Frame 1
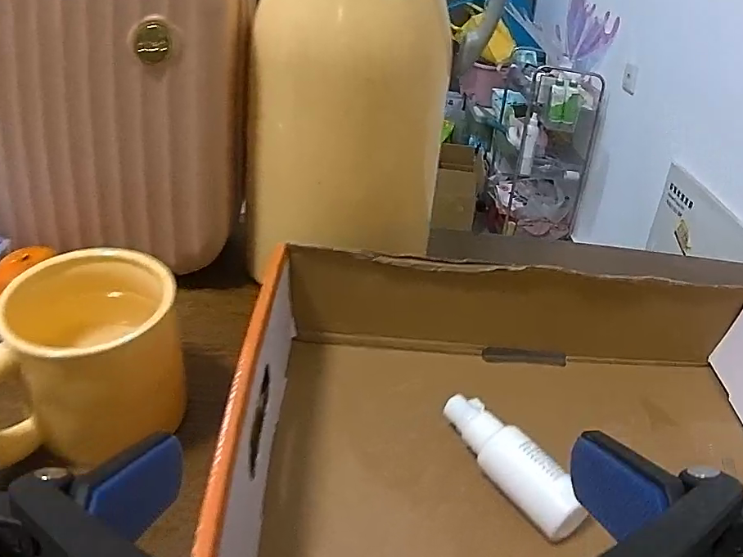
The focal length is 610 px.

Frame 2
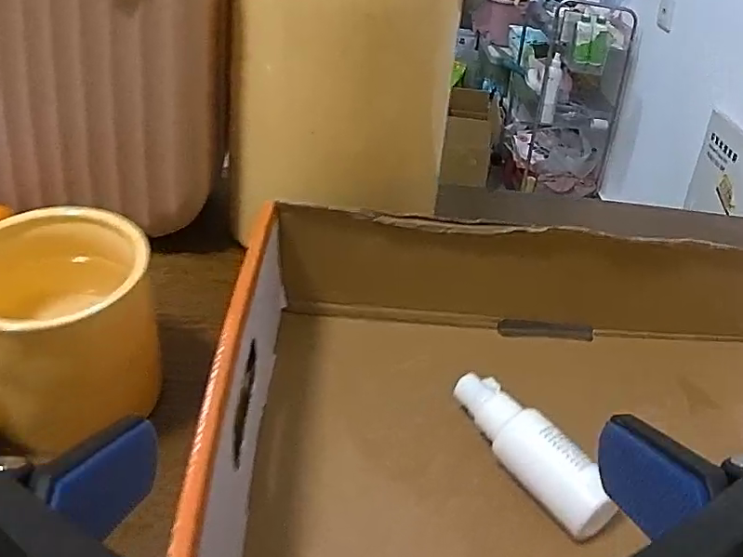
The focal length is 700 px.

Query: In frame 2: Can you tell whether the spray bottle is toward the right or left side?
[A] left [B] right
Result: [B] right
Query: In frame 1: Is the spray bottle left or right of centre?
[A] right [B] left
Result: [A] right
